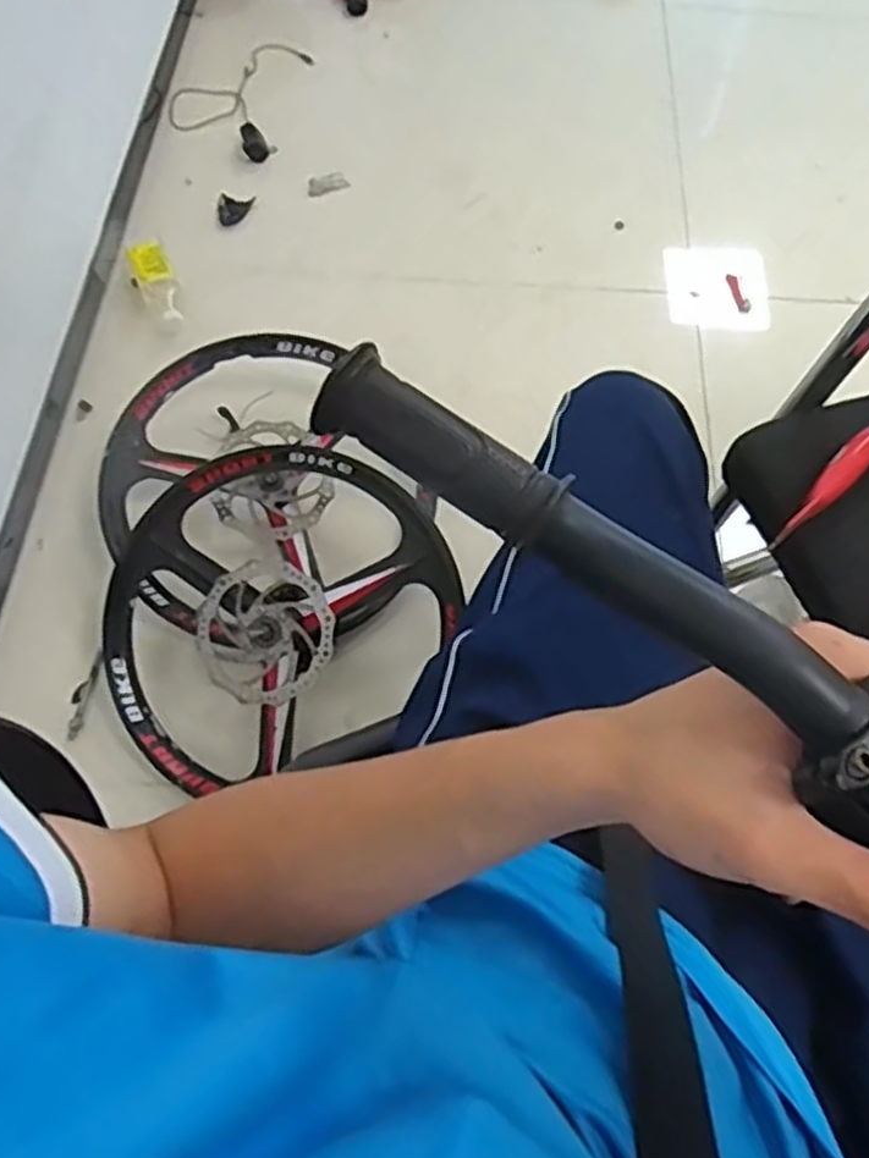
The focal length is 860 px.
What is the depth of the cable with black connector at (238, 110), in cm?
154.5
